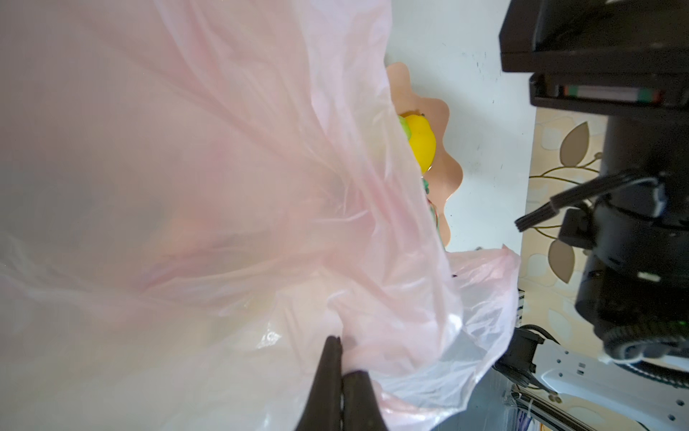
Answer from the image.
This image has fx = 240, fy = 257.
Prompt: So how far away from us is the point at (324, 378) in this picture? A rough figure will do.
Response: Depth: 7 centimetres.

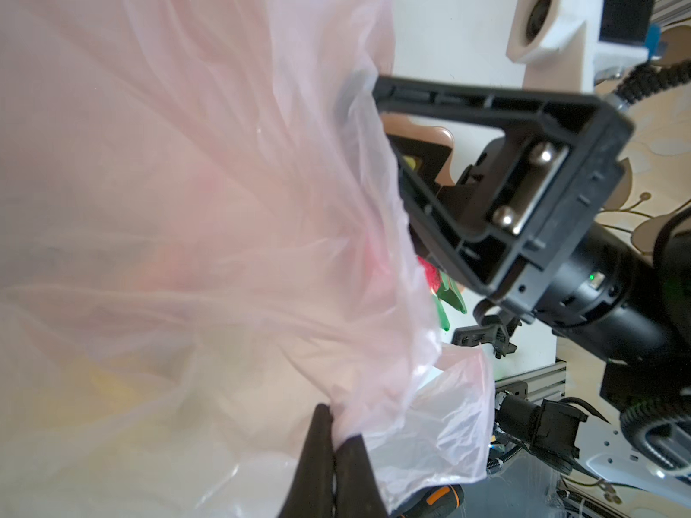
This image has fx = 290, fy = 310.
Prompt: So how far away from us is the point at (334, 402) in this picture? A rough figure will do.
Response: Depth: 9 centimetres.

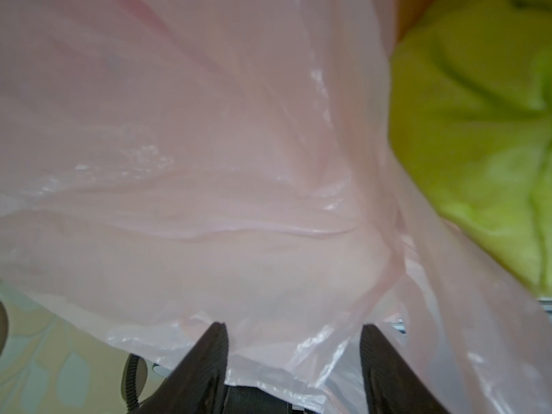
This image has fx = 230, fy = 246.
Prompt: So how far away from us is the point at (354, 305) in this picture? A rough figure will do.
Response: Depth: 16 centimetres.

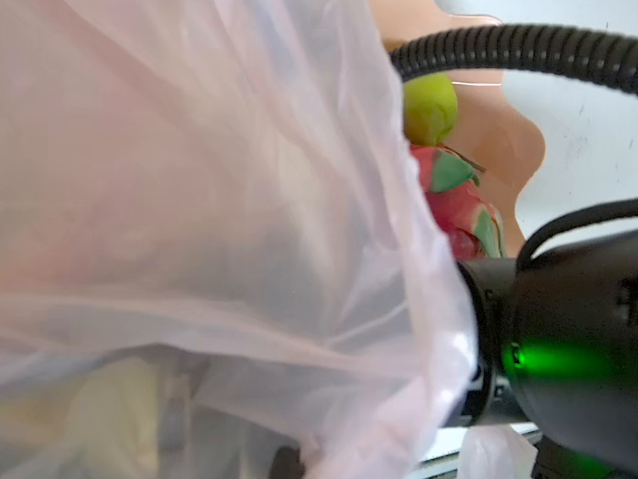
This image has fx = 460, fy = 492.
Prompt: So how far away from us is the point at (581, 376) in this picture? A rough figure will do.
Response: Depth: 10 centimetres.

